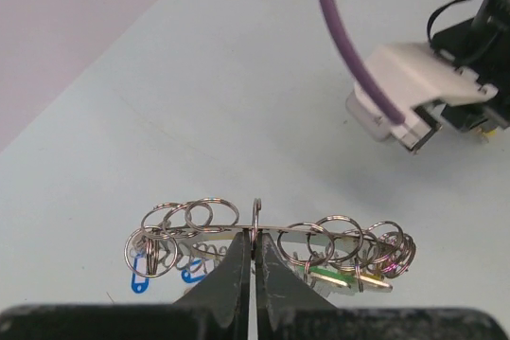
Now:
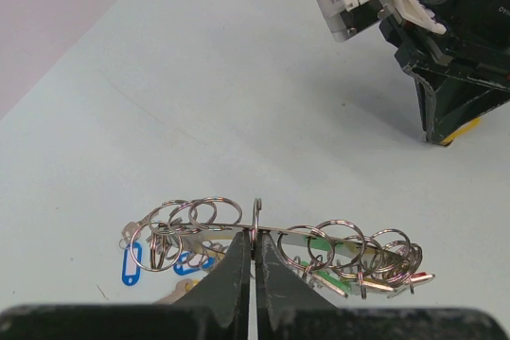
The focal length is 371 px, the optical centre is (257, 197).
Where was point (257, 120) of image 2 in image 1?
[263, 133]
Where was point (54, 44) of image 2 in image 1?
[67, 61]
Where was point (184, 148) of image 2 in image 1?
[192, 160]
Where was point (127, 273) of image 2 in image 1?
[136, 281]
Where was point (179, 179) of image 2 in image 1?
[187, 189]
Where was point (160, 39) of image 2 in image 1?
[169, 56]
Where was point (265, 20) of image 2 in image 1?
[270, 39]
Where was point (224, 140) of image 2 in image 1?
[231, 152]
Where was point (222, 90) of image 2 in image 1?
[229, 105]
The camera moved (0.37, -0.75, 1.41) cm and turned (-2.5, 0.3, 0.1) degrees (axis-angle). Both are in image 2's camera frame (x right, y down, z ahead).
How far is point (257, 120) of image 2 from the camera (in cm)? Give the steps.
Same point in image 1: (263, 133)
Lens distortion: small
Corrected for the turn = (263, 133) rotated by (2.5, -0.3, -0.1) degrees = (261, 116)
Shift in x = 261 − 257 = 4 px, too small to triangulate
Depth ≈ 43.0 cm
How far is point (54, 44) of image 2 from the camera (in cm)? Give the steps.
Same point in image 1: (67, 61)
Lens distortion: small
Corrected for the turn = (67, 61) rotated by (2.5, -0.3, -0.1) degrees = (61, 42)
Shift in x = 61 − 54 = 7 px, too small to triangulate
Depth ≈ 57.2 cm
